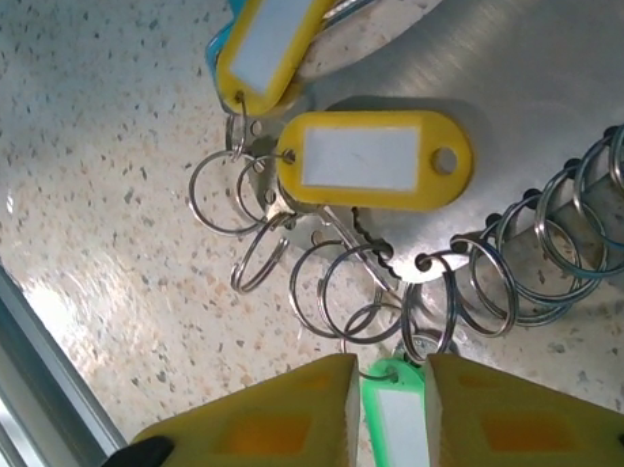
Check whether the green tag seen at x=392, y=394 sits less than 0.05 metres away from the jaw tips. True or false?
true
